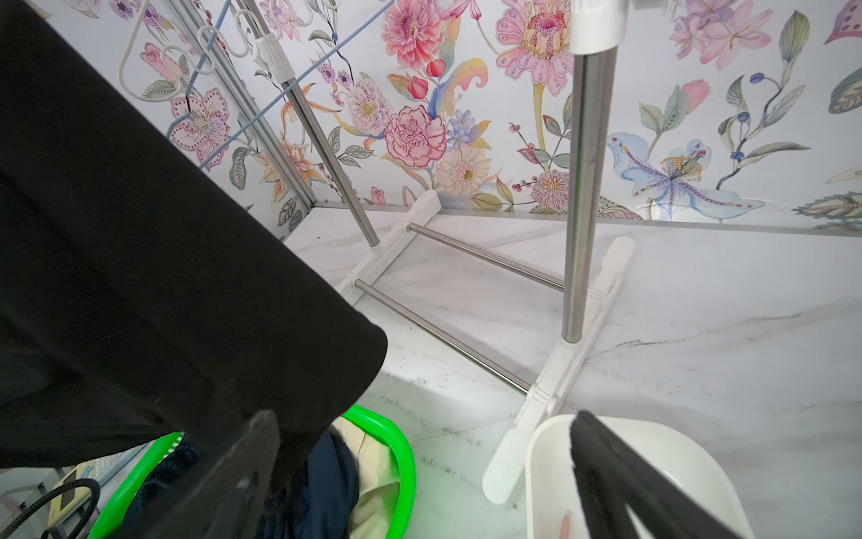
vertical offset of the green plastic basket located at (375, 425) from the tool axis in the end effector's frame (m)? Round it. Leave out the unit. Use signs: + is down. 0.22
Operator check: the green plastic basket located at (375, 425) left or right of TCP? left
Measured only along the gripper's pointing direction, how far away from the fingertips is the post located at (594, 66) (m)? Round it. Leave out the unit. 0.14
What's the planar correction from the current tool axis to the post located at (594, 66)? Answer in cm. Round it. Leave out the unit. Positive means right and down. 10, -10
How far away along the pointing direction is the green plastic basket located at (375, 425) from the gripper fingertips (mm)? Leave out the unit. 162
